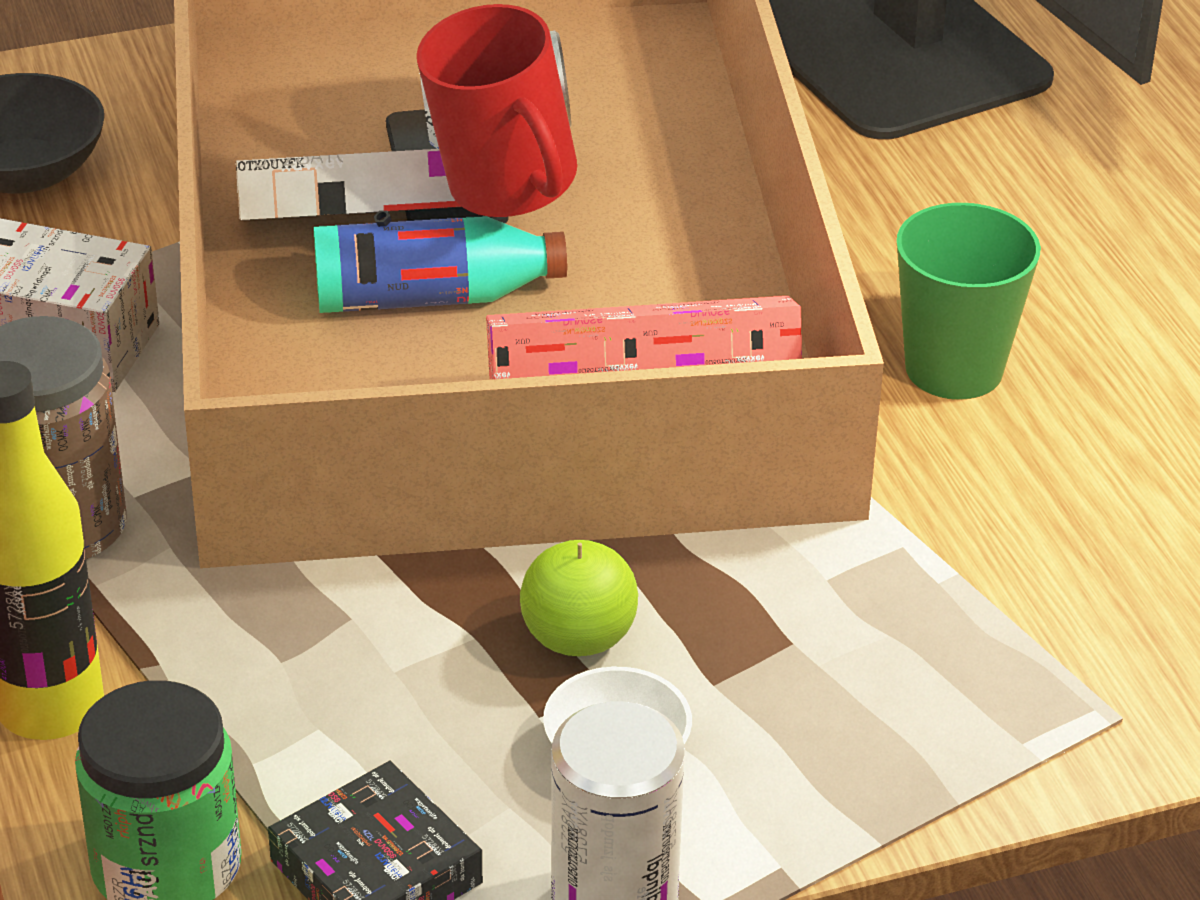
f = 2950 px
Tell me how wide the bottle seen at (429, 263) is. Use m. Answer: 0.06 metres
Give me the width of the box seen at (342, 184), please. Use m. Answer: 0.04 metres
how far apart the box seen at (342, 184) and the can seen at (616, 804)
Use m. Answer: 0.61 metres
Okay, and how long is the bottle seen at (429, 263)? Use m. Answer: 0.16 metres
